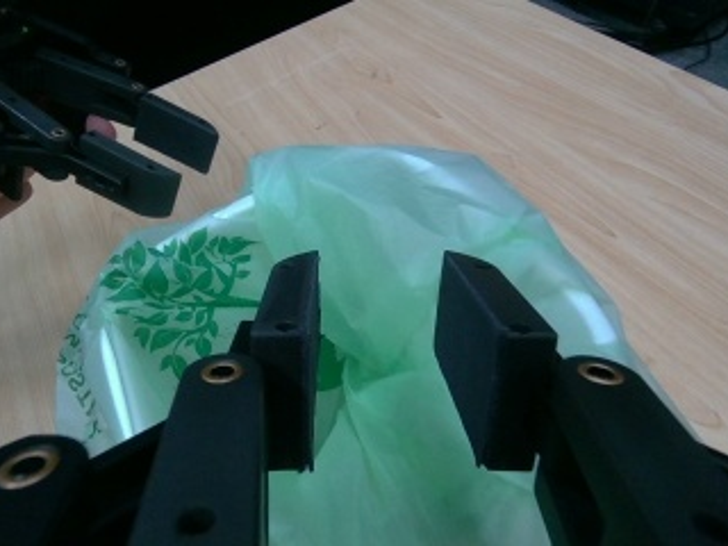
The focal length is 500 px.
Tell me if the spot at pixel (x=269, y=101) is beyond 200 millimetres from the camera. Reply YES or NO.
YES
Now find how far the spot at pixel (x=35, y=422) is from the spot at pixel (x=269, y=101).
Straight line: 336 millimetres.
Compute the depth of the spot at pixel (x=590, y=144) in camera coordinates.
Approximately 400 millimetres.
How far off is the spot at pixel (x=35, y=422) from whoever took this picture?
Looks like 297 millimetres.
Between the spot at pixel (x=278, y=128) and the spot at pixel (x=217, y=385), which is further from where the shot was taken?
The spot at pixel (x=278, y=128), by depth.
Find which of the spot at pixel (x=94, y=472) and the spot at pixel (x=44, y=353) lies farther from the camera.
That would be the spot at pixel (x=44, y=353).
